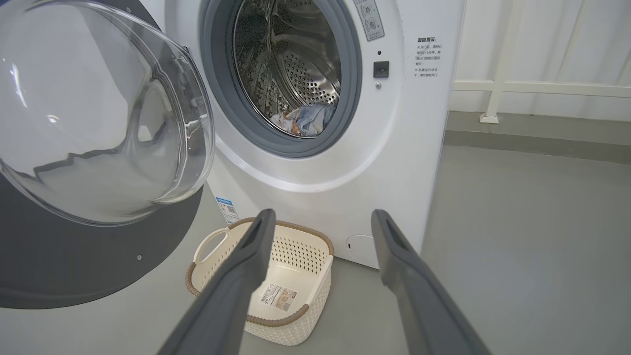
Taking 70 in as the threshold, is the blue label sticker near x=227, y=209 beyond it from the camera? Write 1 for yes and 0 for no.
0

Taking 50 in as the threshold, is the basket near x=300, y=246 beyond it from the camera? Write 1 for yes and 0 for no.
0

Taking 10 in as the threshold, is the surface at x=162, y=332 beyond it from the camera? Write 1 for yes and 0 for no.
1

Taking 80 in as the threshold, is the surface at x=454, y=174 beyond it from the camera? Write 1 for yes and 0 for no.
0

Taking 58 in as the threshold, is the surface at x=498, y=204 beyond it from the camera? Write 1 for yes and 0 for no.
0

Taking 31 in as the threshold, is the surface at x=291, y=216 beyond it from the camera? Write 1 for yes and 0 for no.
0

